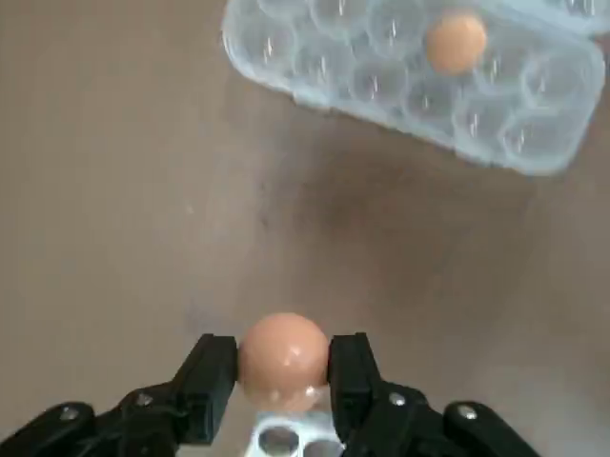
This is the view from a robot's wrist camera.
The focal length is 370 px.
am i right that the spot at pixel column 499, row 356 is further from camera than the orange-brown egg @ column 282, row 355 Yes.
I'd like to know the distance between the orange-brown egg @ column 282, row 355 and the spot at pixel column 476, row 274. I need it in inches. A rough figure will do. About 12 inches.
How far does the spot at pixel column 583, row 288 lie from the point of view of this shot in inches? A rough figure will do. About 15 inches.
Along the viewing direction, how far away is the spot at pixel column 356, row 438 in inches? A rough figure will do. About 3 inches.
Where along the depth axis is the spot at pixel column 521, row 296, counting from the camera in inches? A rough figure will do. About 15 inches.
Tell me how far into the scene the spot at pixel column 570, row 261 sits, measured from the camera. I need it in inches. A rough figure will do. About 14 inches.
